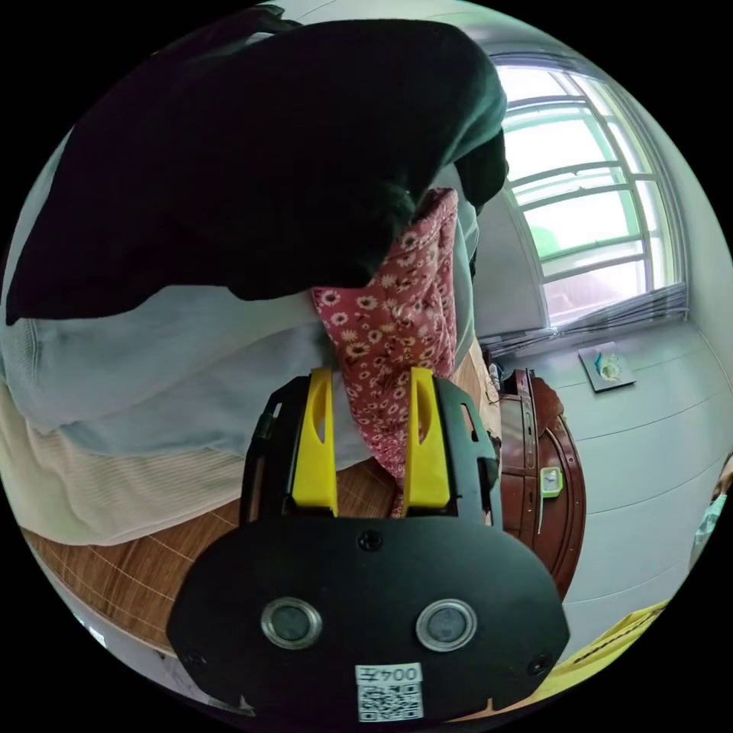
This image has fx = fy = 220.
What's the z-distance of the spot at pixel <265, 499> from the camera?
That's 6 centimeters.
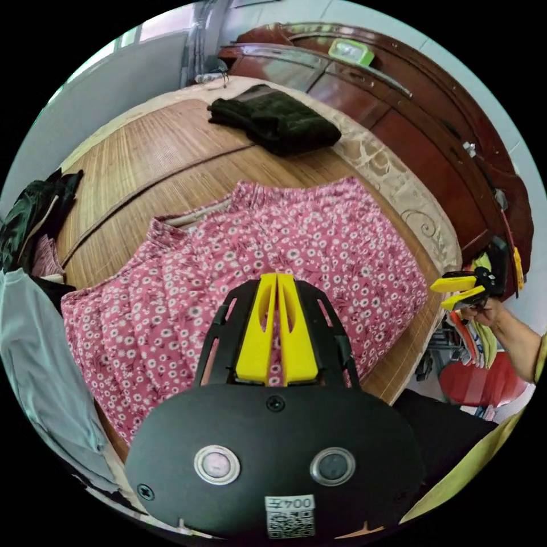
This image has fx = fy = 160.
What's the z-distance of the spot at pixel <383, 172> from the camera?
That's 39 centimeters.
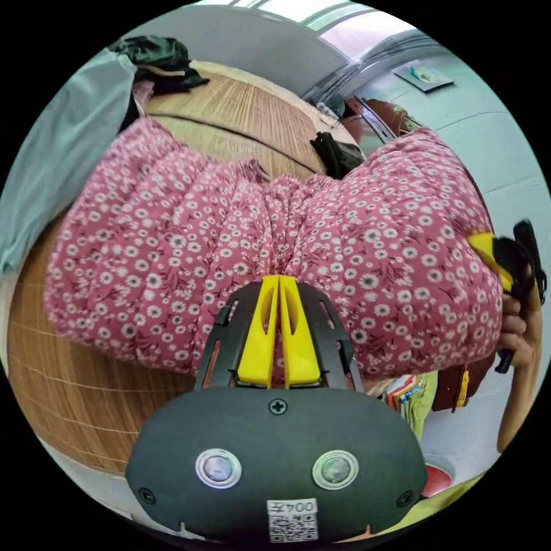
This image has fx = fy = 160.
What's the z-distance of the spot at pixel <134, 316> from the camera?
That's 9 centimeters.
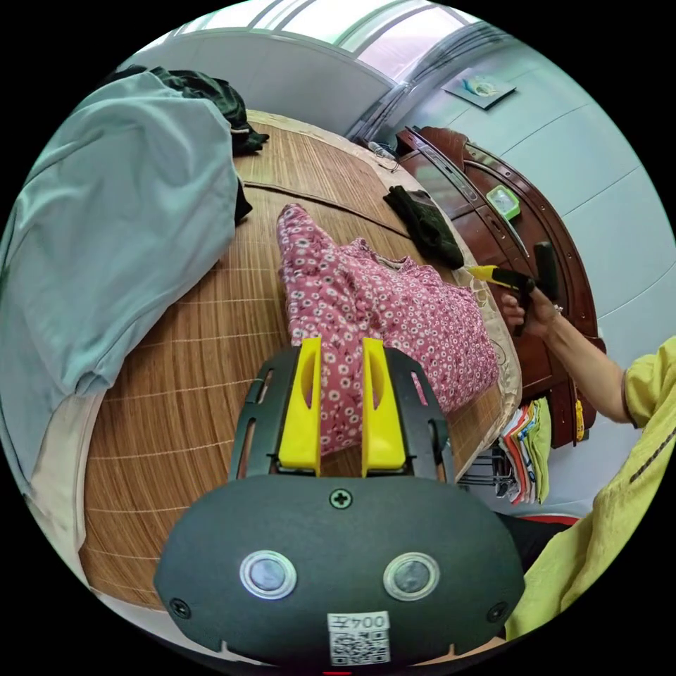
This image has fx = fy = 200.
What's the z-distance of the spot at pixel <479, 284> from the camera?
That's 75 centimeters.
